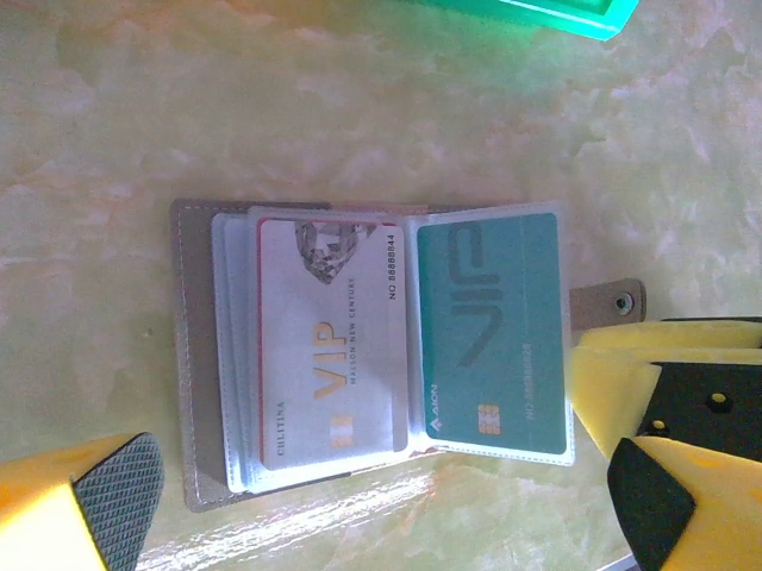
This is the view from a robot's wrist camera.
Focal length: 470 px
For the teal vip card at (x=489, y=338), the stationary target, which direction must the white vip card at (x=328, y=345) be moved horizontally in the image?
1. left
2. right

2

Will moving the gripper forward by 4.9 cm undershoot the teal vip card at (x=489, y=338) at the fingertips?
1. No
2. Yes

2

